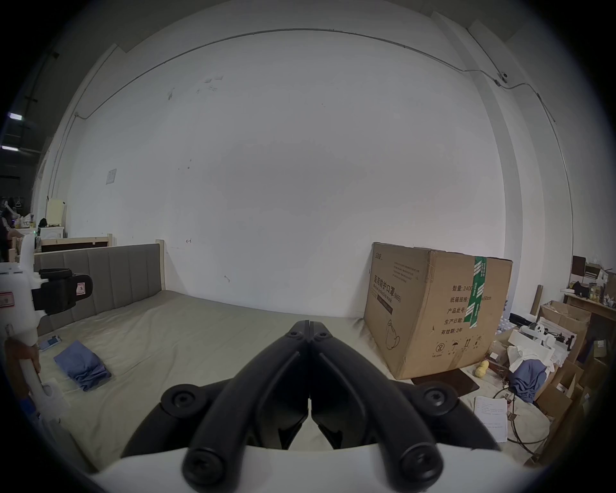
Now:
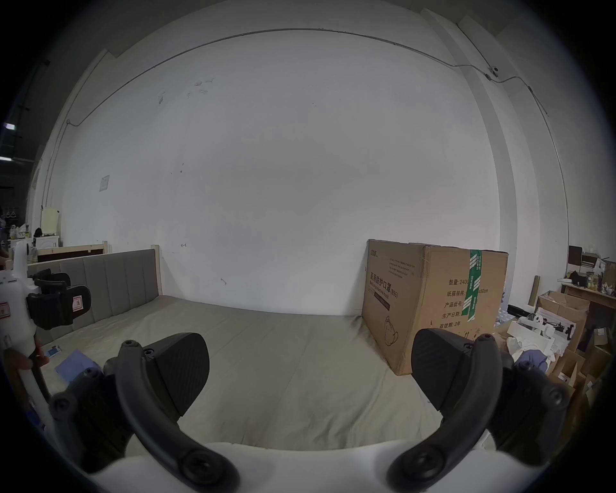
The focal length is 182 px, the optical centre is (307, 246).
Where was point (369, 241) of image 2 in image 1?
[374, 243]
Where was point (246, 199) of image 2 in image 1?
[253, 198]
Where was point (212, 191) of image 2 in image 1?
[219, 188]
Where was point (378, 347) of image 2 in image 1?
[378, 350]
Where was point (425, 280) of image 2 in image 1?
[429, 285]
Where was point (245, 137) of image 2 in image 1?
[254, 135]
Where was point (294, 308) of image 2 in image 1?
[296, 308]
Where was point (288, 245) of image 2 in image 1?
[293, 245]
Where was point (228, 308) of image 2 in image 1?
[230, 305]
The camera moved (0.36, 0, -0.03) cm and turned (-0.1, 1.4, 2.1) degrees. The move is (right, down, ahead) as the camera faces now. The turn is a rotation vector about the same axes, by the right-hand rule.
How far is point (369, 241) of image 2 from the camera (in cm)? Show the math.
In image 1: (374, 243)
Lens distortion: small
Corrected for the turn = (374, 243) rotated by (0.1, -1.4, -2.1) degrees = (369, 240)
Shift in y = 240 - 241 = -1 px, too small to triangulate
Depth: about 110.2 cm
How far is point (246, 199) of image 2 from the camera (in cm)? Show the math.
In image 1: (253, 198)
Lens distortion: small
Corrected for the turn = (253, 198) rotated by (0.1, -1.4, -2.1) degrees = (246, 199)
Shift in x = 246 - 246 = 0 px, too small to triangulate
Depth: about 109.1 cm
